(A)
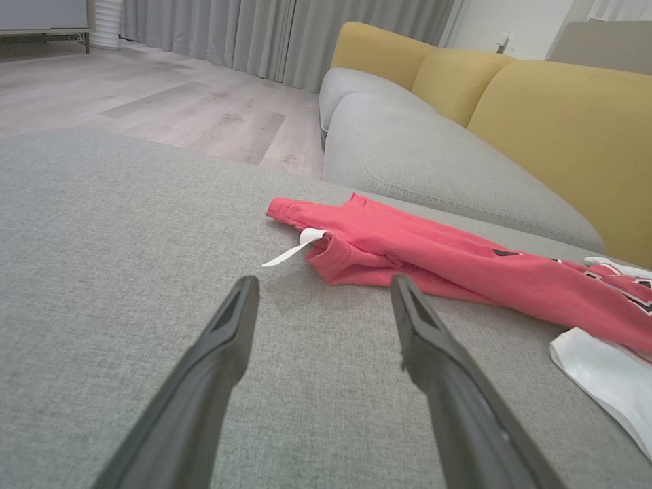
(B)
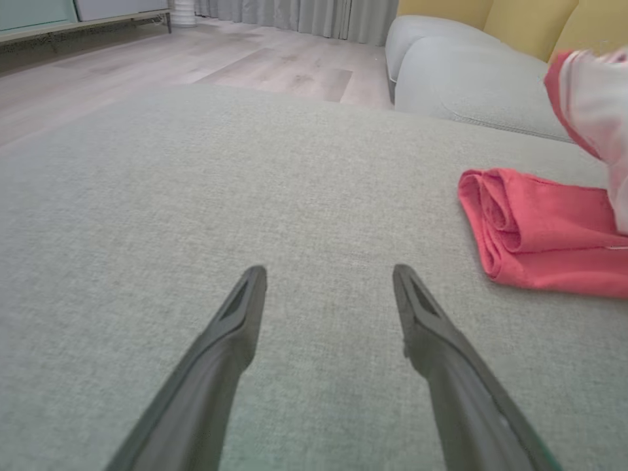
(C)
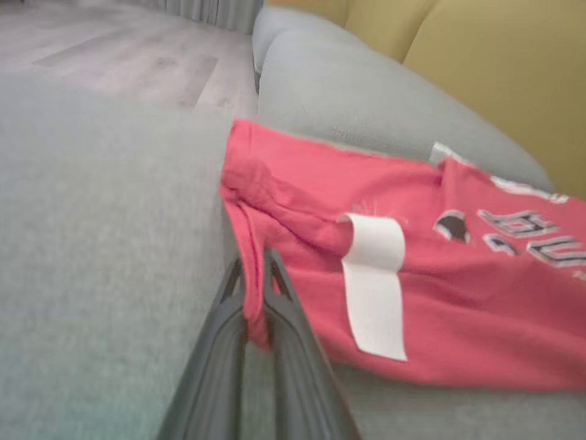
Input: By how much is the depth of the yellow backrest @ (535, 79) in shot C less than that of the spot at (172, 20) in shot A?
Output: 224.9 cm
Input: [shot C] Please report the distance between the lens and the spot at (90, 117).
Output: 21.2 cm
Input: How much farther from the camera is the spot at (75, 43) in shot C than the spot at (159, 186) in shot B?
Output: 122.7 cm
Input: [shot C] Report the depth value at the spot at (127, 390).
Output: 8.5 cm
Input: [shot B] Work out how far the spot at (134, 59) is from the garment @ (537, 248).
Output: 222.6 cm
